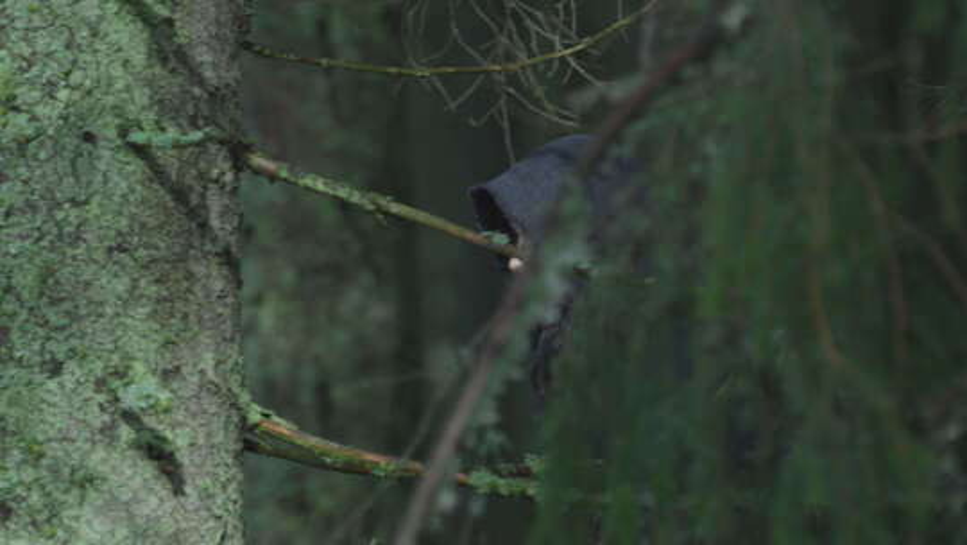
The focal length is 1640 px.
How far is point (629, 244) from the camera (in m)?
1.802
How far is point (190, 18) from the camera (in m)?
2.231
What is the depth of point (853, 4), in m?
1.751
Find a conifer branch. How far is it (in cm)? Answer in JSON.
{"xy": [367, 201], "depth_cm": 220.7}
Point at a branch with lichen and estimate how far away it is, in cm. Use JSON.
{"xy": [371, 461], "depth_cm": 223.5}
